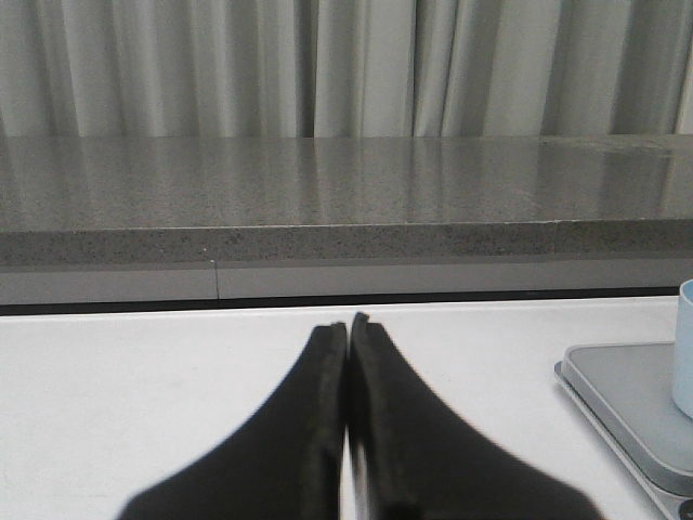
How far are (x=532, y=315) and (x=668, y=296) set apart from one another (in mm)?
183

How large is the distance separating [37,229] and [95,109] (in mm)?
639

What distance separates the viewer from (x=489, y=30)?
1.156 meters

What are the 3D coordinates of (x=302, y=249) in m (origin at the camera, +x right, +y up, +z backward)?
(-0.048, -0.015, -0.565)

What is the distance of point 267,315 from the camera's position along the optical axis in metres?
0.569

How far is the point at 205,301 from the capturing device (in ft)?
1.915

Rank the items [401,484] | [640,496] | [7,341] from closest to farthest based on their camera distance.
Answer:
[401,484] → [640,496] → [7,341]

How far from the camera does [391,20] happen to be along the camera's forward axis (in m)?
1.091

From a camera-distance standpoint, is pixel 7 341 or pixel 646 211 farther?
pixel 646 211

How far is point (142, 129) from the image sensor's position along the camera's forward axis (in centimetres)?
112.5

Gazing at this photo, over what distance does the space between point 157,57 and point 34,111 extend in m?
0.282

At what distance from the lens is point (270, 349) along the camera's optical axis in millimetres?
505

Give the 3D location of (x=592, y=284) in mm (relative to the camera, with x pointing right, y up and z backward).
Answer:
(285, -56, -621)

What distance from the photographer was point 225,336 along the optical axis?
0.527 m

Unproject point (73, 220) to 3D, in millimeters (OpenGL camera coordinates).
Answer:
(-291, 16, -569)

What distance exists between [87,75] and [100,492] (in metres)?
0.941

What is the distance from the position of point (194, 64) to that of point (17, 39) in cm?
32.8

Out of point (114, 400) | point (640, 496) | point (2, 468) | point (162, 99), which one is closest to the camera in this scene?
point (640, 496)

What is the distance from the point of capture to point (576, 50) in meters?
1.199

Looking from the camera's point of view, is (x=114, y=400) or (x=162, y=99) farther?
(x=162, y=99)

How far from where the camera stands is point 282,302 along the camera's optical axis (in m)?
0.592

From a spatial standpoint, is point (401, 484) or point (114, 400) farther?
point (114, 400)

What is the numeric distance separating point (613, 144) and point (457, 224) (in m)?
0.668
